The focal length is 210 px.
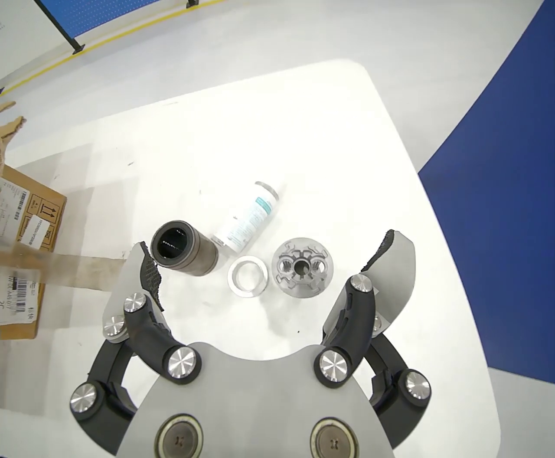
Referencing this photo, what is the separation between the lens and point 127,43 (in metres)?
1.945

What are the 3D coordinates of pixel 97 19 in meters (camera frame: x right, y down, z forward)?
(-1.712, -2.100, 1.933)

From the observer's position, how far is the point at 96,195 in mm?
357

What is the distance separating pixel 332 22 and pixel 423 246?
1.986 m

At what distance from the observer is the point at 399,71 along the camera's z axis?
1184 mm

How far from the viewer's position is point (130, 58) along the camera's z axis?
180.8 cm

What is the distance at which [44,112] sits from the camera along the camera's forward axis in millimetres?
1804

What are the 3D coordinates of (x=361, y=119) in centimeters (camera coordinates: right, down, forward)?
(14.8, -16.0, 31.3)

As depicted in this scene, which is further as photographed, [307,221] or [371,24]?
[371,24]

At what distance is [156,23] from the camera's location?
1976 mm

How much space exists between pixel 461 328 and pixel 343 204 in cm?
18.5

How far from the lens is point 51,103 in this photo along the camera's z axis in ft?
5.998

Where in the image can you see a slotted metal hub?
[302,269]

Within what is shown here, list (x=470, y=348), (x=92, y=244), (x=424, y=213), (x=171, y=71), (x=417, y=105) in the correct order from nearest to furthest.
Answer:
(x=470, y=348), (x=424, y=213), (x=92, y=244), (x=417, y=105), (x=171, y=71)

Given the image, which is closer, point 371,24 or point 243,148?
point 243,148

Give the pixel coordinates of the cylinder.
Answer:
[184,248]

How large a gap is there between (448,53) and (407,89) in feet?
1.533

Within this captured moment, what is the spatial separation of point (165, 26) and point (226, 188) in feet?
8.554

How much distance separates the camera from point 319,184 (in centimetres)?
28.8
